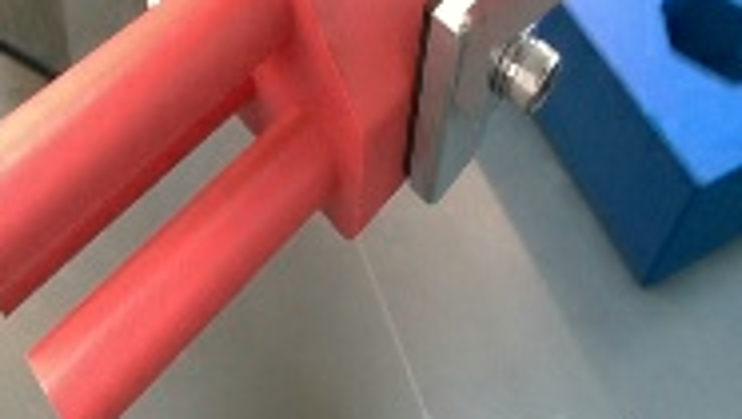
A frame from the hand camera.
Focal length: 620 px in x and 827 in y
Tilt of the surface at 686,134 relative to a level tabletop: 1 deg
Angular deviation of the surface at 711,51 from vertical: 1 deg
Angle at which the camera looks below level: 54 deg
